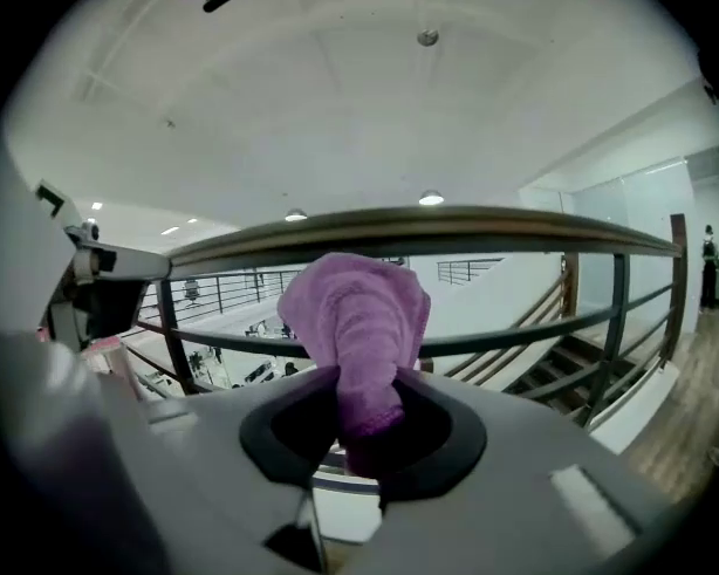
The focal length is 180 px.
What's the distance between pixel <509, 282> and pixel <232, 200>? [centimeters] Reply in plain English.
roughly 529 centimetres
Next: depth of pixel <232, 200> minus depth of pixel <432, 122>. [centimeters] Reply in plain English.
104 centimetres farther.
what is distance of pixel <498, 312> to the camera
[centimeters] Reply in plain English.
Estimated at 161 centimetres.
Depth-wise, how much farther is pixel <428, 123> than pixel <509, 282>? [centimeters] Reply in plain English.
It's 78 centimetres farther away.
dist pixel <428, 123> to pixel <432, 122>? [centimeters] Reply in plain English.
Close to 9 centimetres.
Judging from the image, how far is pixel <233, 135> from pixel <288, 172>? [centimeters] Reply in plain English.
The distance is about 167 centimetres.
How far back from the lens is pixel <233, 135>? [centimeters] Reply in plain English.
That's 222 centimetres.
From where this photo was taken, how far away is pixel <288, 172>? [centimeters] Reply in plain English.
Looks like 379 centimetres.
